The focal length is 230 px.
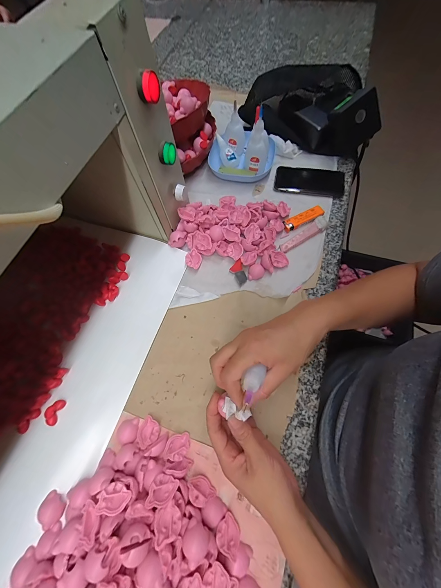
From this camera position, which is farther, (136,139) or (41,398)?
(41,398)

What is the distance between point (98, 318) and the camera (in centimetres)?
37.5

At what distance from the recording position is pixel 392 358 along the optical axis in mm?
256

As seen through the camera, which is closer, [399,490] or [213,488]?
[399,490]

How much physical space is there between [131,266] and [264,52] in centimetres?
85.7

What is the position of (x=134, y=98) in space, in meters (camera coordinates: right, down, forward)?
(-0.095, -0.217, 0.253)

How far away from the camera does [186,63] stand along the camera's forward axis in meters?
0.73

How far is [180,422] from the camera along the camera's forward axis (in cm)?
31.9

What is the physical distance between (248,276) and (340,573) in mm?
357

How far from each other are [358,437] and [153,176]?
422mm

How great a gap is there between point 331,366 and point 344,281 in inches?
32.35

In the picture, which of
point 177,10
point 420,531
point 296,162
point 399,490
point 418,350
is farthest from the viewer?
point 177,10

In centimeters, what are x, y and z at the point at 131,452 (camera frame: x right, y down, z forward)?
(-11.4, 20.3, 29.3)

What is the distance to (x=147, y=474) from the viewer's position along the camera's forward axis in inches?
10.88

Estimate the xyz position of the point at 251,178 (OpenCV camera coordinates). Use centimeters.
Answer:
(6.5, -23.9, 47.4)

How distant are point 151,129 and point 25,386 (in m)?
0.39

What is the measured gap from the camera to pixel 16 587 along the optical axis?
25.1 centimetres

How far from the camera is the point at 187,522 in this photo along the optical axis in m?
0.26

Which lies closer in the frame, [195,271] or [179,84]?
[195,271]

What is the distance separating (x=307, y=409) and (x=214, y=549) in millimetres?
188

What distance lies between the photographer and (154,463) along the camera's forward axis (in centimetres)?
28.5

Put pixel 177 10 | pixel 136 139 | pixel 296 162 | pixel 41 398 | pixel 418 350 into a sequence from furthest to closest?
pixel 177 10, pixel 296 162, pixel 41 398, pixel 136 139, pixel 418 350

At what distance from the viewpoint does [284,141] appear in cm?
50.5
